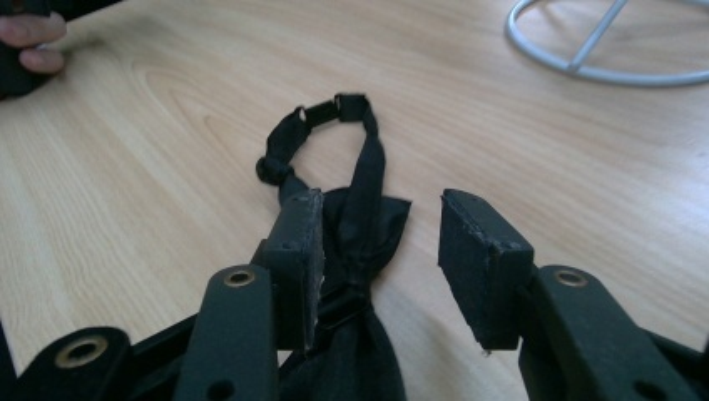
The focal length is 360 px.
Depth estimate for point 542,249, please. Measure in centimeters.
The camera's distance to point 542,249 comes out to 14.0 cm.
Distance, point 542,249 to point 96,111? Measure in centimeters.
As the crow flies, point 542,249 to point 96,111 is 27.9 cm.
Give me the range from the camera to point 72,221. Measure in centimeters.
Point 72,221 appears at a camera distance of 17.8 cm.
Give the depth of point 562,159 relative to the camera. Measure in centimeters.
The z-distance from the camera to point 562,159 is 16.8 cm.
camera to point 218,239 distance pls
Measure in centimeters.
Point 218,239 appears at a camera distance of 16.0 cm.
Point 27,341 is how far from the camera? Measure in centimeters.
As far as I can tell, point 27,341 is 13.8 cm from the camera.
